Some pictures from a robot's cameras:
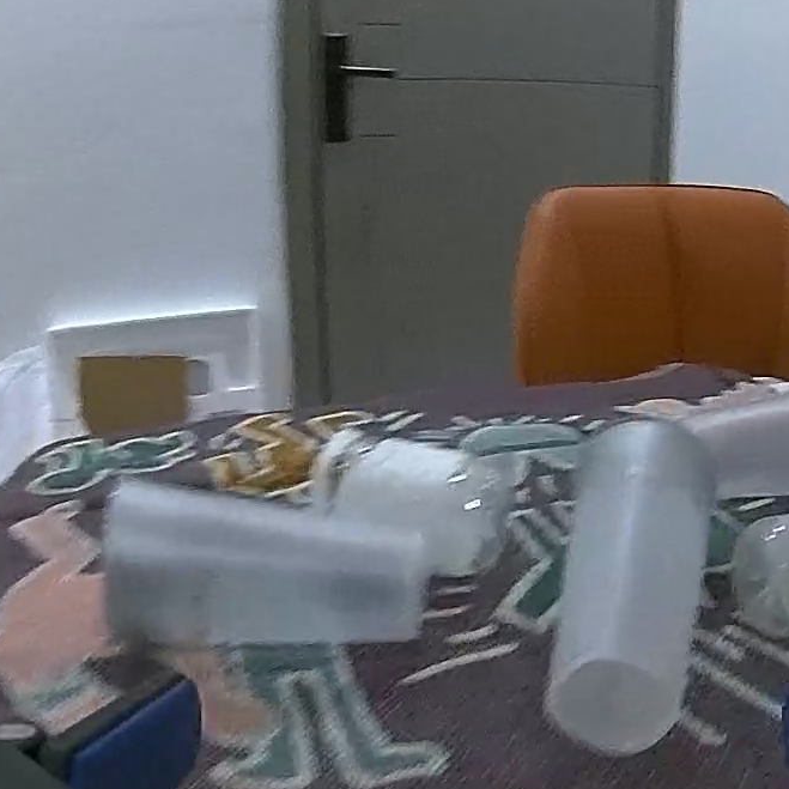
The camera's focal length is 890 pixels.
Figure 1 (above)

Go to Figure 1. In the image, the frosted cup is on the left.
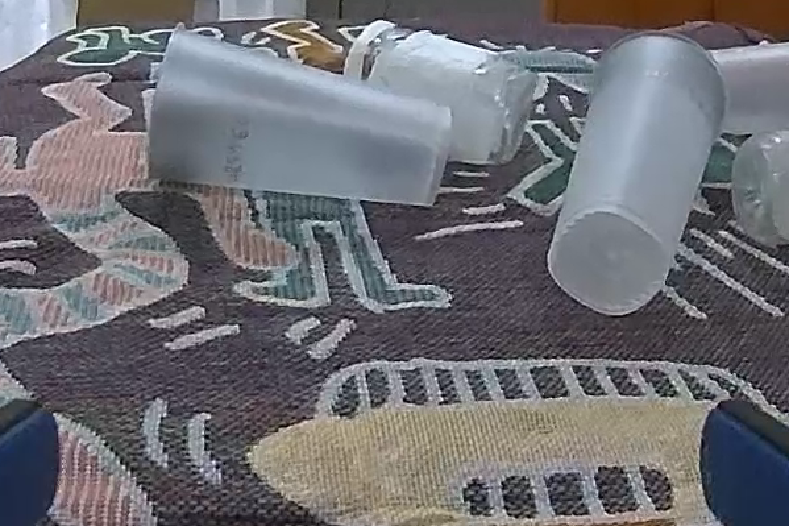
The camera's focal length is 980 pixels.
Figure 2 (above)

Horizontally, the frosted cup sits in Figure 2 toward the right.
